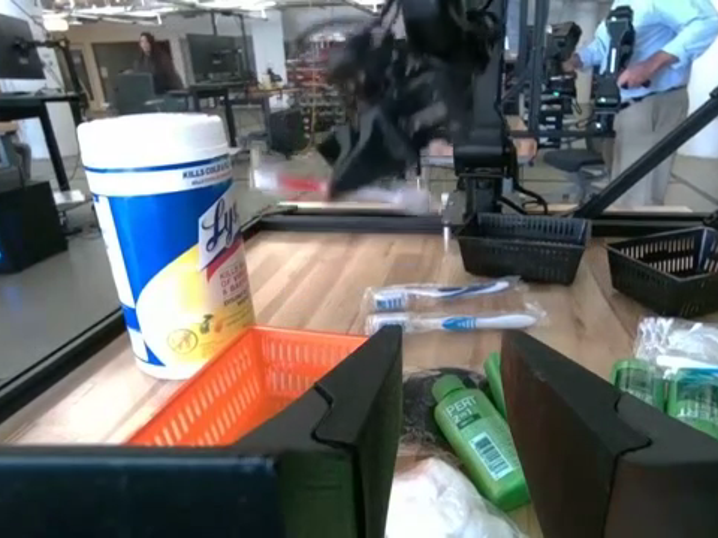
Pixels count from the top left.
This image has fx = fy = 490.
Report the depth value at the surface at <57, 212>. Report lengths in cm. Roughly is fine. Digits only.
365
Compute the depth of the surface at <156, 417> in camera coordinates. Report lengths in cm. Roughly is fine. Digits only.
30
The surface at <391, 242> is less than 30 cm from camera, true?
no
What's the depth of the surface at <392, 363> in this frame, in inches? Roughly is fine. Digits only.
3
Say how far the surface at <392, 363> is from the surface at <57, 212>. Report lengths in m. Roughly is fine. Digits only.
4.17
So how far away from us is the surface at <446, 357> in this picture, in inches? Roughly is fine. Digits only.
17
